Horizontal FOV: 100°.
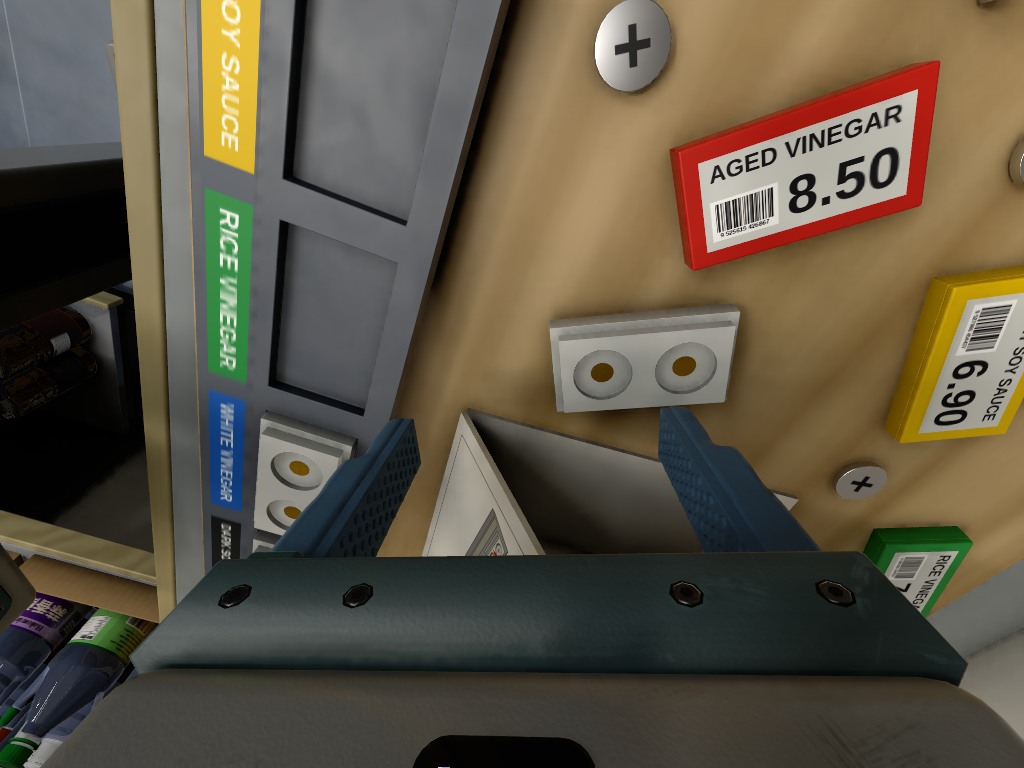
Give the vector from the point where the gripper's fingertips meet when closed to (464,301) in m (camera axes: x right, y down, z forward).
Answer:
(-0.030, -0.057, 0.032)

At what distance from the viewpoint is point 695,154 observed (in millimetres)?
148

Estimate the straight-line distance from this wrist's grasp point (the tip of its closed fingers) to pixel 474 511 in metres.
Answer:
0.069

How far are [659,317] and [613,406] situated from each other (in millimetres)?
44

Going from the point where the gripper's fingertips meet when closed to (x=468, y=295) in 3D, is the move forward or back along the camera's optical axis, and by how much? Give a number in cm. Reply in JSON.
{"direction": "forward", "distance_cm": 3.1}

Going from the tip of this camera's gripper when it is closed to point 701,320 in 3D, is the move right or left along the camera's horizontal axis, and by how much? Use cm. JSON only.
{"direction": "right", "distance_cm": 7.0}

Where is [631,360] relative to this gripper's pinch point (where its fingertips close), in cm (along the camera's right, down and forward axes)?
(4.2, -3.0, 2.2)

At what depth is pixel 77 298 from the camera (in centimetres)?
56.4

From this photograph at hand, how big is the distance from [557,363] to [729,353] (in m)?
0.072

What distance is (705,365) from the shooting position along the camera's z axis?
0.187 meters

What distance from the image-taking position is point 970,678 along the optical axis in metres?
0.329

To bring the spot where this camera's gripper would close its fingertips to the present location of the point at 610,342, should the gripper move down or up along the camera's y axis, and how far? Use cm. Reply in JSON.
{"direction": "up", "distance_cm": 3.7}

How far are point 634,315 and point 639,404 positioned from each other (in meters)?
0.040

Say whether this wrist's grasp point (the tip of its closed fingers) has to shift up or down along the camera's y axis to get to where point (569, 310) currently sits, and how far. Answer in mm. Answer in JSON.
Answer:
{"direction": "up", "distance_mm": 53}

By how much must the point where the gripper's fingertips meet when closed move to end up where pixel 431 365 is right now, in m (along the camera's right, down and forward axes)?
(-0.048, -0.029, 0.051)

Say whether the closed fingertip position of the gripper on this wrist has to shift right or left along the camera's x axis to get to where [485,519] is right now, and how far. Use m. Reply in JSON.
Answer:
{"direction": "left", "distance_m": 0.021}

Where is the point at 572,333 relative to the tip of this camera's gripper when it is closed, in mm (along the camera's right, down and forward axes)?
(17, -41, 24)

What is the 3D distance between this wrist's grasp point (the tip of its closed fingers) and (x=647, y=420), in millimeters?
85

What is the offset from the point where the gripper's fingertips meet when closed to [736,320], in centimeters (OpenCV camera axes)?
(8.4, -4.6, 1.6)

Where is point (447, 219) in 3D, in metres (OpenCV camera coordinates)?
(-0.025, -0.063, 0.167)
